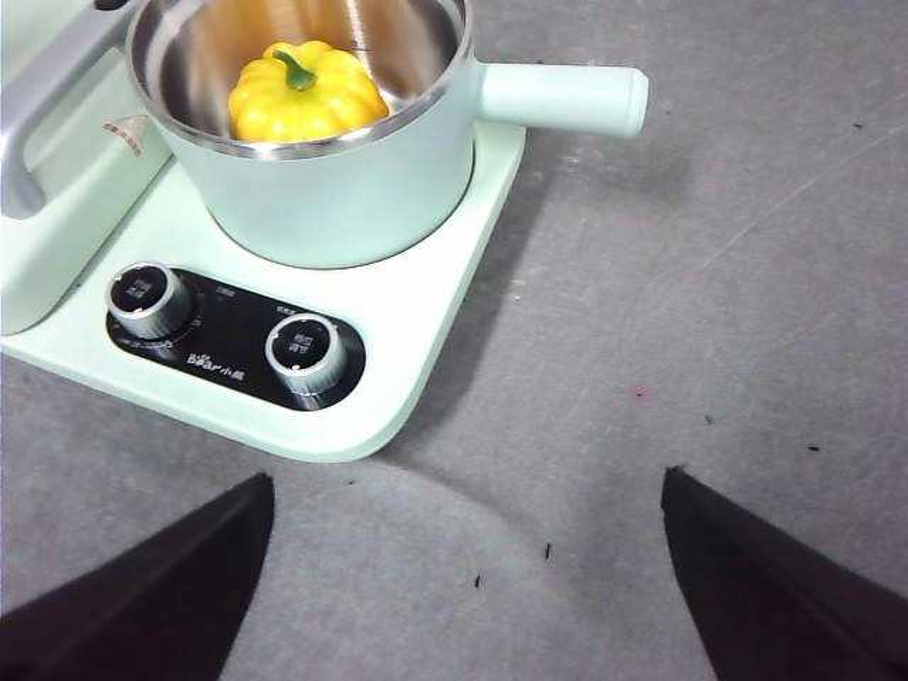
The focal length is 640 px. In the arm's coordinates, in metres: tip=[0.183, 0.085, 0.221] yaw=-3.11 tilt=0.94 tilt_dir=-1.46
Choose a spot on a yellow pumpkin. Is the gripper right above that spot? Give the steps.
Yellow pumpkin: pixel (308, 92)
Where the gripper would land: (507, 639)
Gap right in the picture ≈ -0.090 m
Gap up in the picture ≈ 0.234 m
Picture right, in the arm's axes = (cos(yaw), sin(yaw)) = (cos(-3.11), sin(-3.11)) = (-1.000, -0.032)
Picture up, in the arm's axes = (-sin(yaw), cos(yaw)) = (0.032, -1.000)
Move = gap right × picture right + gap up × picture up = -0.090 × (-1.000, -0.032) + 0.234 × (0.032, -1.000) = (0.097, -0.231) m
Target = tip + move = (0.183, 0.085) + (0.097, -0.231) = (0.280, -0.146) m
Distance to move = √(0.097² + (-0.231)²) = 0.251 m
Lined up (within 0.02 m)? 0.251 ≥ 0.02, so no
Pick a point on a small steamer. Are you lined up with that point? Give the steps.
Small steamer: pixel (342, 169)
Where the gripper would land: (507, 639)
Gap right in the picture ≈ -0.061 m
Gap up in the picture ≈ 0.164 m
Picture right, in the arm's axes = (cos(yaw), sin(yaw)) = (cos(-3.11), sin(-3.11)) = (-1.000, -0.032)
Picture up, in the arm's axes = (-sin(yaw), cos(yaw)) = (0.032, -1.000)
Move = gap right × picture right + gap up × picture up = -0.061 × (-1.000, -0.032) + 0.164 × (0.032, -1.000) = (0.066, -0.162) m
Target = tip + move = (0.183, 0.085) + (0.066, -0.162) = (0.249, -0.077) m
Distance to move = √(0.066² + (-0.162)²) = 0.175 m
Lined up (within 0.02 m)? 0.175 ≥ 0.02, so no
